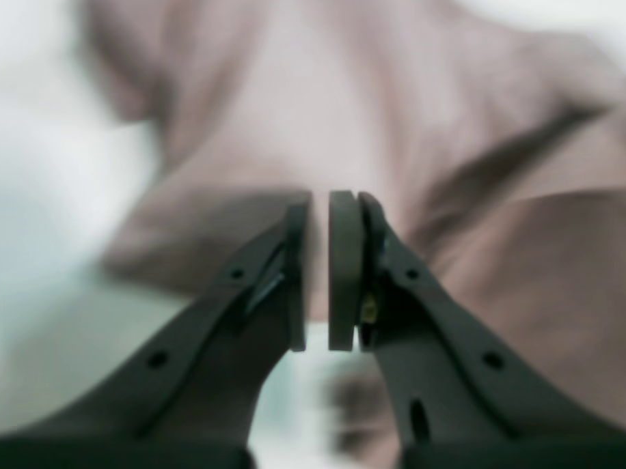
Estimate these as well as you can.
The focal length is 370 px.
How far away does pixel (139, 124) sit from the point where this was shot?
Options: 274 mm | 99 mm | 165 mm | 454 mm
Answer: 165 mm
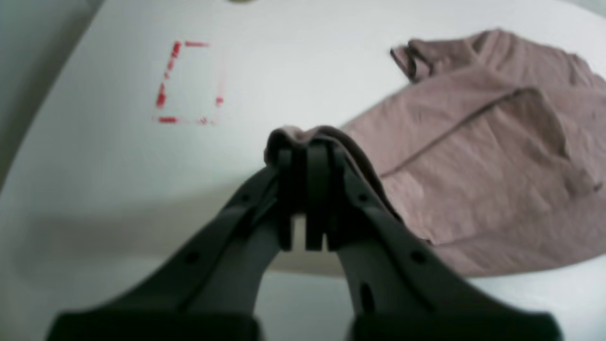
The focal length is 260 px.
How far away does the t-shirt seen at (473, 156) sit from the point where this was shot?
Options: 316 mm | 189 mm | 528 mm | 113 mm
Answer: 316 mm
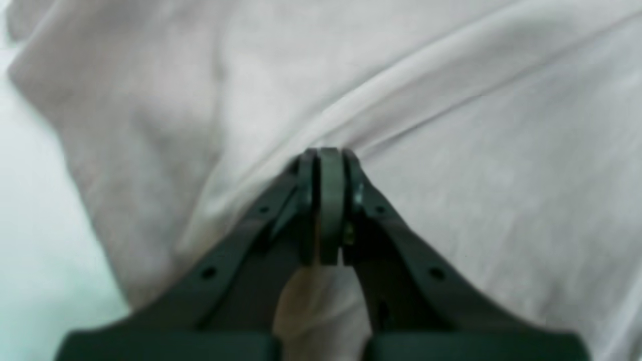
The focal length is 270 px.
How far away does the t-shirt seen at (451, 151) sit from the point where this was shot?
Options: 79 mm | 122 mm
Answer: 122 mm
